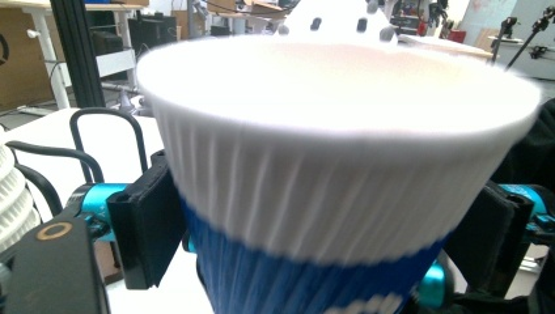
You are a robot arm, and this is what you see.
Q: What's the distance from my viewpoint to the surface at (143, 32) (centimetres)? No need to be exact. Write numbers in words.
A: Three hundred sixty-two centimetres.
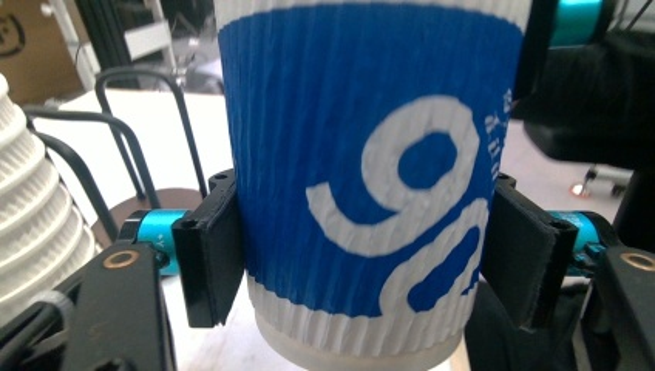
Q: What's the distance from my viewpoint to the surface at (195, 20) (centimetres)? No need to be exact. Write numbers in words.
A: Three hundred seventy-three centimetres.
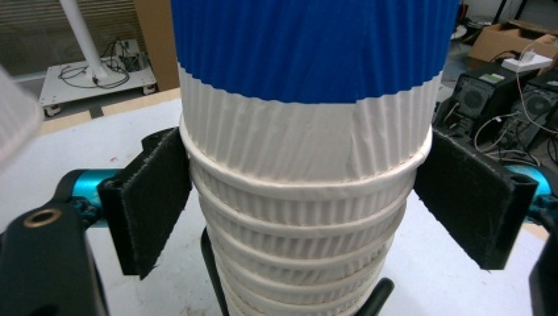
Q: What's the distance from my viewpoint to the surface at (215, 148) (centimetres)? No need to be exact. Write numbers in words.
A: Seven centimetres.
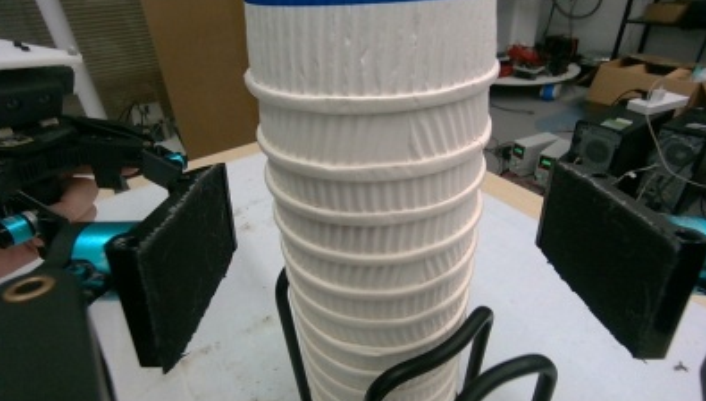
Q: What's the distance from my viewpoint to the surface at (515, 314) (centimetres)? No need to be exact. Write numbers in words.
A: Thirty-two centimetres.
